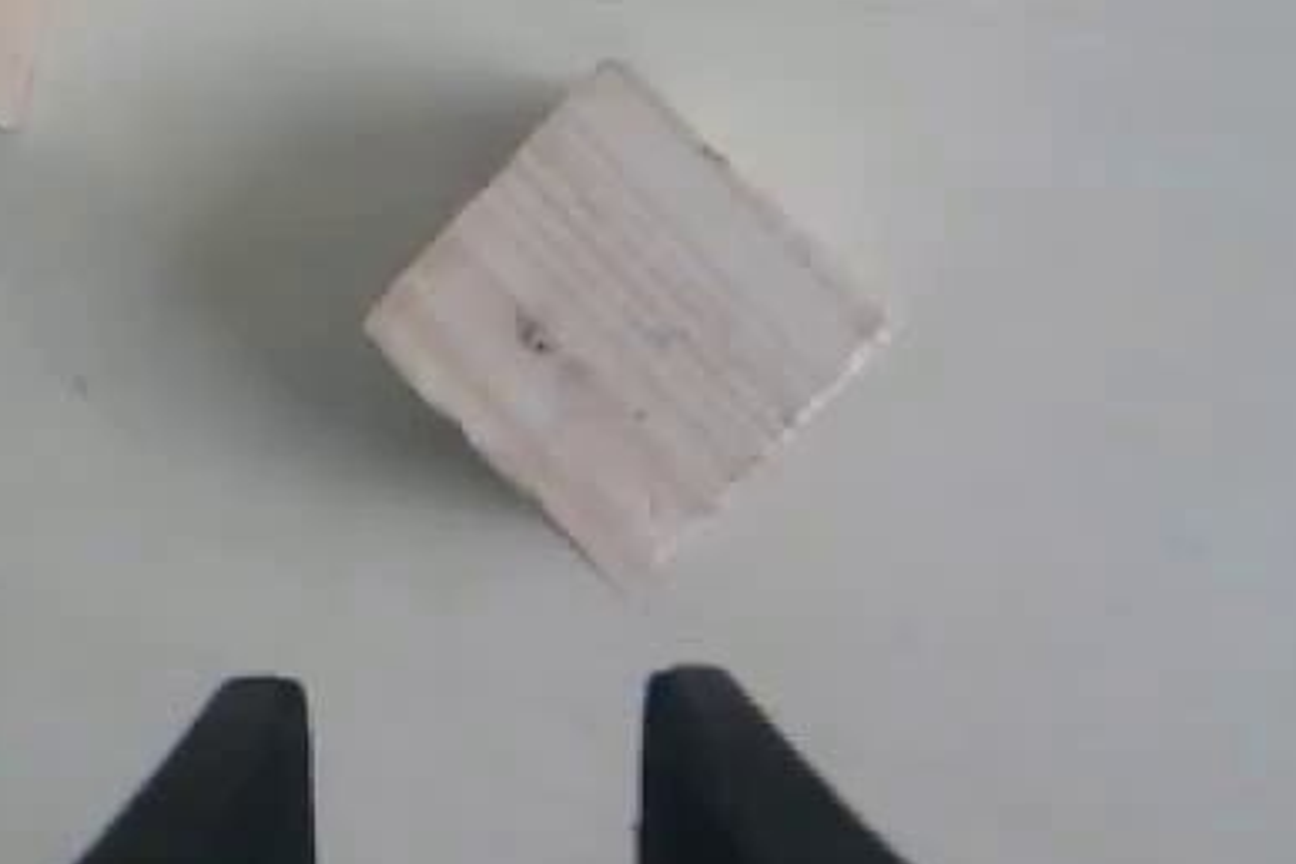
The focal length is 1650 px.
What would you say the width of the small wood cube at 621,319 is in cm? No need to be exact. 5 centimetres
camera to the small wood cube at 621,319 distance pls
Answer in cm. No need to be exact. 21 centimetres
